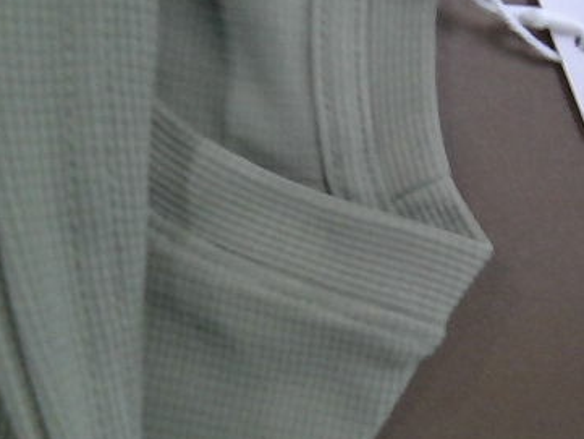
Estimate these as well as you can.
Please give distance of the point at (298, 49) from the point at (54, 417). (in meters) Just the number. -> 0.085
Estimate the distance between the camera and the point at (288, 321). (in meters) Just the number. -> 0.148
How far away does the point at (54, 417) sit from the point where this was shot in meters? Just the number. -> 0.144
How far is the point at (418, 300) located from the point at (325, 366) in meters? Just the number. -> 0.023
how far between the point at (288, 321) and the point at (563, 290)
(in meters) Just the number. -> 0.061
What is the depth value of the point at (298, 49) in meters? Just the number. -> 0.155
